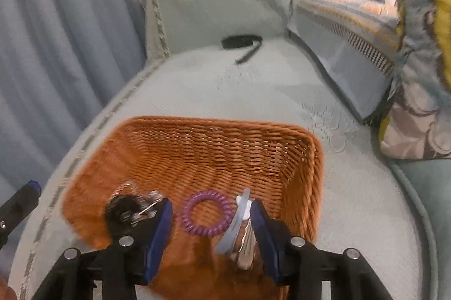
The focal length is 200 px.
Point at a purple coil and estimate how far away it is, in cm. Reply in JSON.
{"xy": [209, 195], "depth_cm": 20.6}
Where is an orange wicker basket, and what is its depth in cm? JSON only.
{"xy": [179, 158], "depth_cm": 28.0}
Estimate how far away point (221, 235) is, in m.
0.182
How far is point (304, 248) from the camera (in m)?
0.071
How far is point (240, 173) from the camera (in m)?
0.238
